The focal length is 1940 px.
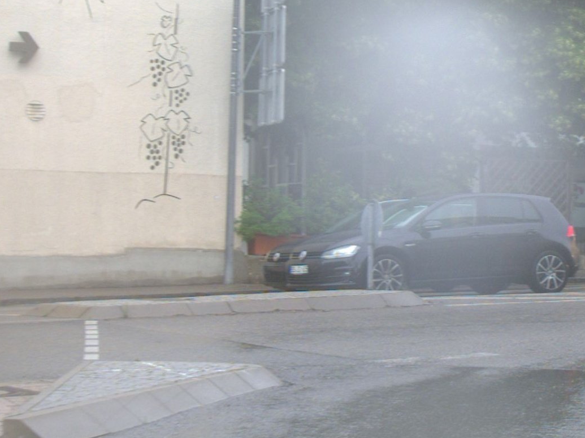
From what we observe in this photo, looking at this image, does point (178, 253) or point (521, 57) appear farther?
point (521, 57)

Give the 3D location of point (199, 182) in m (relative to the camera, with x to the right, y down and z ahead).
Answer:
(-1.58, -0.63, 32.83)

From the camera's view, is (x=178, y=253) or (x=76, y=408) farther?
(x=178, y=253)

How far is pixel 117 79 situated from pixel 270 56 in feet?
11.8

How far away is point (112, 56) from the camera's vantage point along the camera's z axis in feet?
106

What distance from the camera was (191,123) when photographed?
108 ft

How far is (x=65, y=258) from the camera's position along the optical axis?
3161 cm

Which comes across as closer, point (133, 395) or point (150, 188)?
point (133, 395)

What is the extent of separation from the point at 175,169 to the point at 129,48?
2.18 metres

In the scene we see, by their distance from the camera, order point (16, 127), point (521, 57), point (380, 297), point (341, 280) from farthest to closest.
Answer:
point (521, 57), point (16, 127), point (341, 280), point (380, 297)

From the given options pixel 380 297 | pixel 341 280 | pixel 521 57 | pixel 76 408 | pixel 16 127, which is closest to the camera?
pixel 76 408

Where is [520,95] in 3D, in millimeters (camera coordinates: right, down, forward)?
(4156, -2247, 35544)

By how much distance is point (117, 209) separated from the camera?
32135 millimetres

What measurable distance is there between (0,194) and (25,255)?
1.08m

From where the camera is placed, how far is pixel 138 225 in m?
32.3

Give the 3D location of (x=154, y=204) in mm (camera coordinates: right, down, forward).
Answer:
(-2315, -254, 32456)

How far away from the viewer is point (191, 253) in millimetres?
32622

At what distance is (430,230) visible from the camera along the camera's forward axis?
85.5ft

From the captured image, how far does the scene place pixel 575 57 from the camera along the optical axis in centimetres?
3550

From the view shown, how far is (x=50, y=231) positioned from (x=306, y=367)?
54.8ft

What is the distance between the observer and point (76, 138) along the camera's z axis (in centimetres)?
3183

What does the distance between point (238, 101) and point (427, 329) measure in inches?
569

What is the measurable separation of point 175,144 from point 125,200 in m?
1.31
